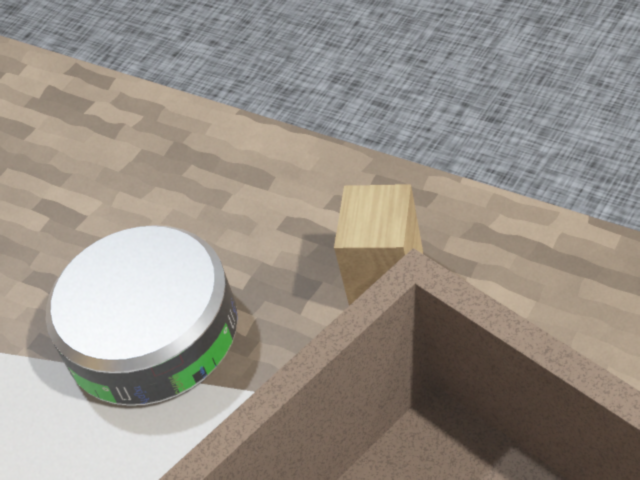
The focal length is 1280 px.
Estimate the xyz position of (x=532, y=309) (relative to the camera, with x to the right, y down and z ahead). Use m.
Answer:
(0.097, 0.032, 0.583)

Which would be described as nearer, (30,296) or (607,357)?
(607,357)

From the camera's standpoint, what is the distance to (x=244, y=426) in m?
0.478

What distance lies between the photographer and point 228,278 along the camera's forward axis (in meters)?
0.627

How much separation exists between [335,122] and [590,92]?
0.339 meters

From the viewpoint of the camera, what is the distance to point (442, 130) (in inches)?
66.11

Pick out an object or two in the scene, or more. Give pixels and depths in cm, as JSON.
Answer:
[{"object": "block", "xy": [374, 233], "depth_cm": 56.6}]

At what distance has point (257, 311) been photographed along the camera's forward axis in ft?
2.003

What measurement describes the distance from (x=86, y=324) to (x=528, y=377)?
0.676 feet

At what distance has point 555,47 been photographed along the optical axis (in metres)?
1.745

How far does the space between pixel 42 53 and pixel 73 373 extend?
0.259 m

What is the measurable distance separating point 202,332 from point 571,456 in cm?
17.0

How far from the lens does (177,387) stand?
0.577 meters

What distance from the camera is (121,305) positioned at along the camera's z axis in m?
0.581

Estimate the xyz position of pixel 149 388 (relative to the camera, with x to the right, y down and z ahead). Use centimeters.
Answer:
(-7.6, 6.6, 57.2)

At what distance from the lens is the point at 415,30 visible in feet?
5.967

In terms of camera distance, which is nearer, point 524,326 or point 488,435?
point 524,326

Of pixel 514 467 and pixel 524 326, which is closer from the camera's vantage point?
pixel 524 326
